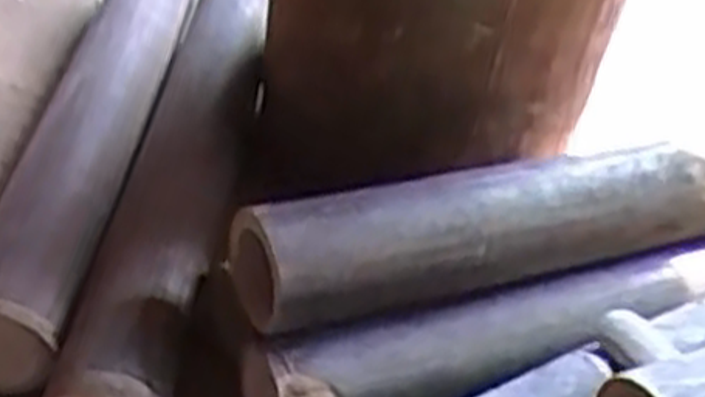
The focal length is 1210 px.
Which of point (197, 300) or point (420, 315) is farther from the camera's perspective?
point (197, 300)

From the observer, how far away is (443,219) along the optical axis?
73.0cm

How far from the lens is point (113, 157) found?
839 mm

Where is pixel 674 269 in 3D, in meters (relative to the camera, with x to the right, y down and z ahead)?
(0.219, 0.048, 0.833)

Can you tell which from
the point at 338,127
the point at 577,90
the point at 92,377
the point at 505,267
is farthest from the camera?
the point at 338,127

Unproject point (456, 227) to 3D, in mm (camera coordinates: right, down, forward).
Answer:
(62, 17, 731)

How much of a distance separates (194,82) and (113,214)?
195mm

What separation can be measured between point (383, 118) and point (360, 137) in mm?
33

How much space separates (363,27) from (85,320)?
0.920 feet

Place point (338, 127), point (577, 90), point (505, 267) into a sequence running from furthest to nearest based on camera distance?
point (338, 127) > point (577, 90) > point (505, 267)

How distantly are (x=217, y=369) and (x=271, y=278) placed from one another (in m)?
0.136

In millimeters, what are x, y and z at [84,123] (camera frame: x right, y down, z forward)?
(-193, -54, 867)

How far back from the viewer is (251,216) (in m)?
0.705

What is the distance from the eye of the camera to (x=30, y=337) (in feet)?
2.410

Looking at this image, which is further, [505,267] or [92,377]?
[505,267]

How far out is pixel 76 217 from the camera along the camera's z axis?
0.806 meters

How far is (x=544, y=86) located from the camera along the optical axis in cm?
81.5

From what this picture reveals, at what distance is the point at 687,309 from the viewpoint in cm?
76.9

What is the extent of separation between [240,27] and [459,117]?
0.726 ft

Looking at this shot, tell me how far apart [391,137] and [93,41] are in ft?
0.805

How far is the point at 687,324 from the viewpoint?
75.5cm

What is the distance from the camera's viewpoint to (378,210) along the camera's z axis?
0.728m

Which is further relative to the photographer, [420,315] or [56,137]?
[56,137]
